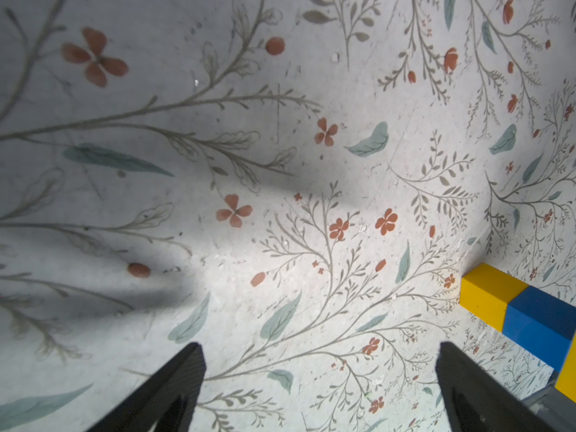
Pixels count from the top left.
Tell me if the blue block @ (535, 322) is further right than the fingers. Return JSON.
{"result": true}
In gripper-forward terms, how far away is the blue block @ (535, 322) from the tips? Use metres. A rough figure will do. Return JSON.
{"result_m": 0.06}
